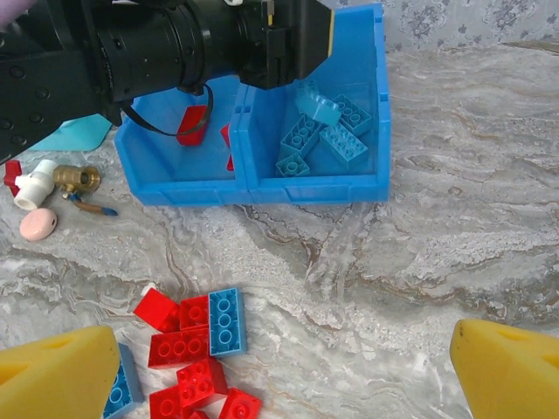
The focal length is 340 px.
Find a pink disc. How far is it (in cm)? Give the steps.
Location: (38, 223)
Edge pixels: (25, 237), (51, 211)
Apparent size = sqrt((51 - 25)**2 + (237 - 211)**2) = 37 px
Physical size ~ 4.9 cm
Distance from the camera = focal length * physical size / apparent size = 340 * 4.9 / 37 = 45.0 cm
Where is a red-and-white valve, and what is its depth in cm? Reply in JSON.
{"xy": [36, 183], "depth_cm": 50.0}
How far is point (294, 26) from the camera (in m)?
0.257
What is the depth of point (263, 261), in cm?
39.5
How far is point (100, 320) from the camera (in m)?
0.398
